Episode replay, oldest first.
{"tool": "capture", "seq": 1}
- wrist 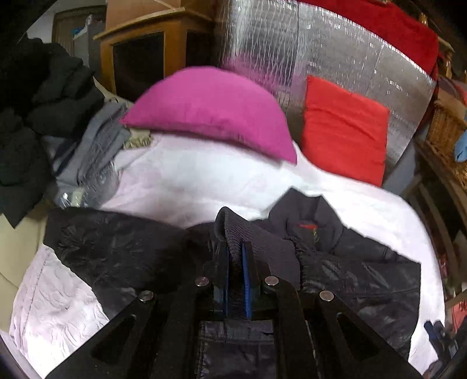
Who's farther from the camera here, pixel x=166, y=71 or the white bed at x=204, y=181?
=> pixel x=166, y=71
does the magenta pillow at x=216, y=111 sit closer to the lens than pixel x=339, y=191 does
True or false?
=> true
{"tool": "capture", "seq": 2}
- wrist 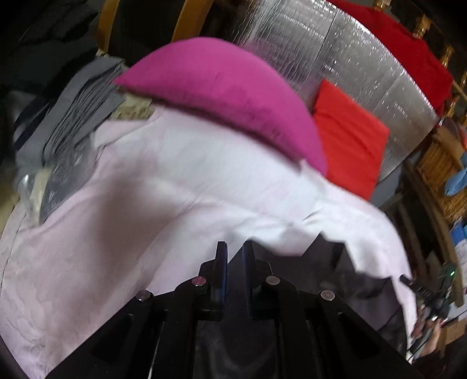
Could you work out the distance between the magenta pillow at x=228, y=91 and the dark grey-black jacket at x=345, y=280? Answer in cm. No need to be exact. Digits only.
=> 37
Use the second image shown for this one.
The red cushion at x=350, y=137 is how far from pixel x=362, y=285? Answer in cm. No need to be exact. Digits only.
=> 50
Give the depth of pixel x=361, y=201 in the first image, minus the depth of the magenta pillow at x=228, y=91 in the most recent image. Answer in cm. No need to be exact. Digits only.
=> 22
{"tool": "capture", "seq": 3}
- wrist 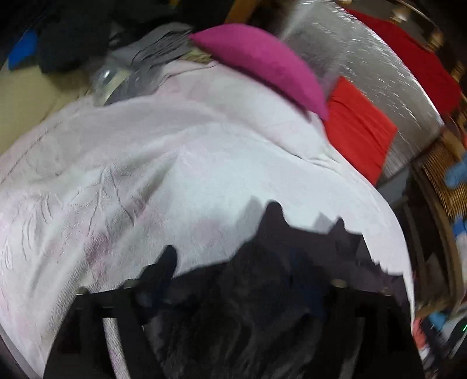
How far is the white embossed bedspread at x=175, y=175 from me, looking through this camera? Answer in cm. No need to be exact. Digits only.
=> 22
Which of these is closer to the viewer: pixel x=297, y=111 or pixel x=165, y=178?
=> pixel x=165, y=178
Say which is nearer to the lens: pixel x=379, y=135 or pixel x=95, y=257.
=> pixel x=95, y=257
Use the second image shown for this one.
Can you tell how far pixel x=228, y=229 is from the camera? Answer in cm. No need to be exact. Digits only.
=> 29
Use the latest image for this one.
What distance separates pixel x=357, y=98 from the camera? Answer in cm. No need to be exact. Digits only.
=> 56
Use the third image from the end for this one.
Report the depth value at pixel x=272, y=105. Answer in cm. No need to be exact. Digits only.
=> 41
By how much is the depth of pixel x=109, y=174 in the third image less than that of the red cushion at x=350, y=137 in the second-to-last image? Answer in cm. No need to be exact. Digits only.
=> 33
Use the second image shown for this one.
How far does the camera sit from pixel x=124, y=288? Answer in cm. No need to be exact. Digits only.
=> 16
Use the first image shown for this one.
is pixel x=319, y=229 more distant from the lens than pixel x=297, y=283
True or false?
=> true
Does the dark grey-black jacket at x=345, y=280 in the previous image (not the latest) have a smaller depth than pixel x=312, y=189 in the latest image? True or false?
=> true
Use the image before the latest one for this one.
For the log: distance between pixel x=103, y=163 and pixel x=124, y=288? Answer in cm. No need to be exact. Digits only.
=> 23
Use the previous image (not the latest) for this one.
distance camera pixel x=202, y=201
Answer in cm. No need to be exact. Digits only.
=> 31
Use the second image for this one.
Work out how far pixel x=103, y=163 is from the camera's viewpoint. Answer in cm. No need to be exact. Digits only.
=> 27
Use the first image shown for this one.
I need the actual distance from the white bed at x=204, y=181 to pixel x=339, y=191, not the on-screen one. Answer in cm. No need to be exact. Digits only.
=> 38
